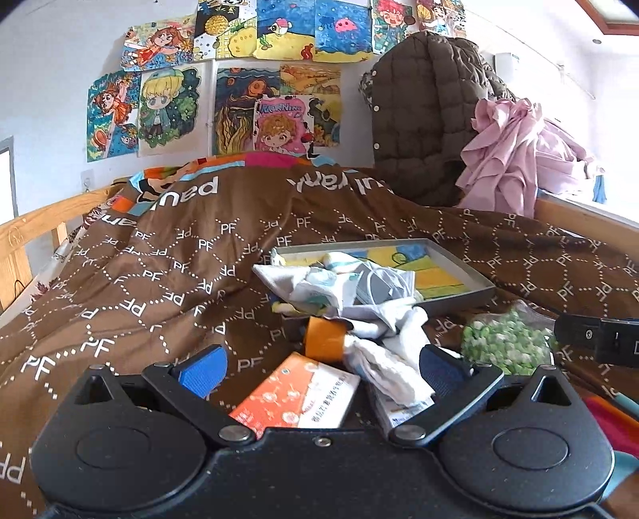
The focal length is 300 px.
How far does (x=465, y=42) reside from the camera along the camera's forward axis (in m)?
0.730

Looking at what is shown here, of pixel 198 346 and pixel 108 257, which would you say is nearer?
pixel 198 346

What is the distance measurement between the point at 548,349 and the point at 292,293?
34.1 centimetres

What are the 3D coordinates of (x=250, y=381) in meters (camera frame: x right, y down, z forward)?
(-0.085, 0.123, 0.326)

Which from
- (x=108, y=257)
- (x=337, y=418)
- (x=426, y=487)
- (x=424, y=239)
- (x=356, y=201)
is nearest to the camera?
(x=426, y=487)

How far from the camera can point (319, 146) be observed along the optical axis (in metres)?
1.176

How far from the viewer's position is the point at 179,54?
0.849 m

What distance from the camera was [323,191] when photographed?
0.743 metres

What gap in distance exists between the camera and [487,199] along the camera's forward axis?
610mm

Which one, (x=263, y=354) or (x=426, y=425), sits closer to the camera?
(x=426, y=425)

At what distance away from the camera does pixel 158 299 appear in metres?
0.389

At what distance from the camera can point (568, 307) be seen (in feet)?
1.193

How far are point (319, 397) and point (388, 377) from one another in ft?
0.236

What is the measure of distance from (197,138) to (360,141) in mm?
692

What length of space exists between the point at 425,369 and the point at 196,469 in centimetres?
11.1

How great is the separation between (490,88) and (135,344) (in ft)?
3.807

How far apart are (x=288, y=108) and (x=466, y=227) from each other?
2.861 feet

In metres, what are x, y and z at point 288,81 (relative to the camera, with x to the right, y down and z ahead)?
(-0.142, -0.800, 1.035)

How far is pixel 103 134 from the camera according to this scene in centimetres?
87.4

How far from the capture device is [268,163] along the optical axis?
0.798 metres

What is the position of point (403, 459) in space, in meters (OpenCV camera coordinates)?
(0.016, 0.038, 0.051)

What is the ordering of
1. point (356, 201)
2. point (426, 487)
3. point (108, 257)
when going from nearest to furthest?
point (426, 487), point (108, 257), point (356, 201)

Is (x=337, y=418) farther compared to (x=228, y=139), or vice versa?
(x=228, y=139)
